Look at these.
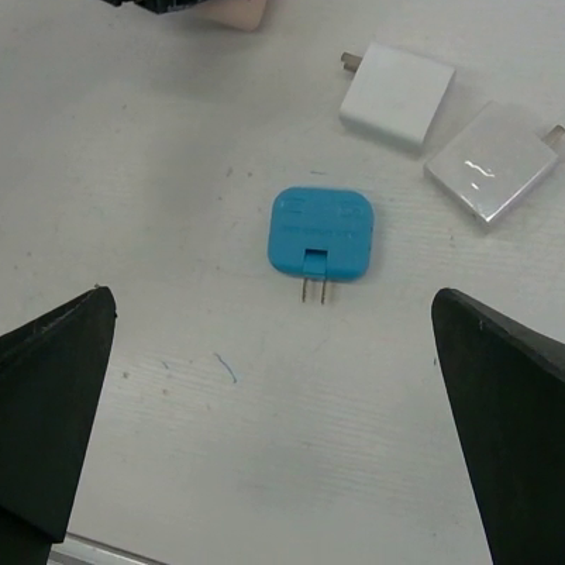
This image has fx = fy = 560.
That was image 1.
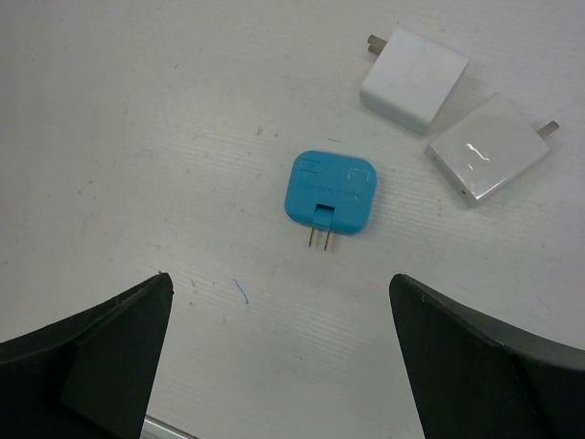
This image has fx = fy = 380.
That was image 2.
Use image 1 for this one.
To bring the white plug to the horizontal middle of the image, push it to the left.
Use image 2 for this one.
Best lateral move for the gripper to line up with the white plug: right.
